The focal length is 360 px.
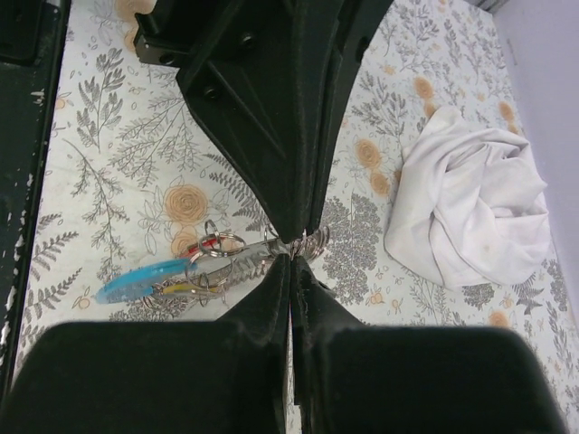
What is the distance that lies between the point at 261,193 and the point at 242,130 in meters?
0.028

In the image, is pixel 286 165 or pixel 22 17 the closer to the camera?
pixel 286 165

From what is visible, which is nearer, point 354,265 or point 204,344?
point 204,344

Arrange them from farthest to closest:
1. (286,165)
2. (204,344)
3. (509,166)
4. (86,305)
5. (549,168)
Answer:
1. (549,168)
2. (509,166)
3. (86,305)
4. (286,165)
5. (204,344)

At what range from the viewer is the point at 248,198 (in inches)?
14.01

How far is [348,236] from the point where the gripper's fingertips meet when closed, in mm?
255

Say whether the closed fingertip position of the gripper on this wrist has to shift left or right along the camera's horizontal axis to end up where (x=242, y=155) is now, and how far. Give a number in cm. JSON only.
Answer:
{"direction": "left", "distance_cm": 2.2}

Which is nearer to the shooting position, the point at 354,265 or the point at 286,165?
the point at 286,165

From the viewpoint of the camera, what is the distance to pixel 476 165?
1.422ft

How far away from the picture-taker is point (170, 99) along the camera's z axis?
348mm

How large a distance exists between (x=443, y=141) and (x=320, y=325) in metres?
0.439

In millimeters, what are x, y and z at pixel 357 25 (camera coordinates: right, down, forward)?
(24, -72, 129)

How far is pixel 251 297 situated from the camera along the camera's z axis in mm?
98

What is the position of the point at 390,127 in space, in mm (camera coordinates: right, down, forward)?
(132, -126, 476)

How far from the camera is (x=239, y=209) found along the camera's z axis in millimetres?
348

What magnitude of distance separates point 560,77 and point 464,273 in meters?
0.428

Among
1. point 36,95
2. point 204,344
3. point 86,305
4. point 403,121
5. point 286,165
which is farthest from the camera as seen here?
point 403,121

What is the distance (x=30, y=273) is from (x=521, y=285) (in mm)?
583

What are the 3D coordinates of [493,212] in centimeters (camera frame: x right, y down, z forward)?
(26.9, -1.2, 47.1)

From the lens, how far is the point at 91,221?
0.289m

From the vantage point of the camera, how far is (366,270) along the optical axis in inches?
15.54

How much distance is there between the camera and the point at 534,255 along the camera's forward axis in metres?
0.480

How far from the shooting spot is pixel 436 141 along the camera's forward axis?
0.457 metres

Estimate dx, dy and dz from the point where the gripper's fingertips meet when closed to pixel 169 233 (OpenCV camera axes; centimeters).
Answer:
(-10.8, -0.7, 16.4)

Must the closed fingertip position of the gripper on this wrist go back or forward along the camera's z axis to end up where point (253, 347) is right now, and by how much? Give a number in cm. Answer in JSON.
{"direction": "back", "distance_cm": 10.7}

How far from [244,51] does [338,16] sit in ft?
0.126

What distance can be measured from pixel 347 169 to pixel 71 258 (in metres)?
0.296
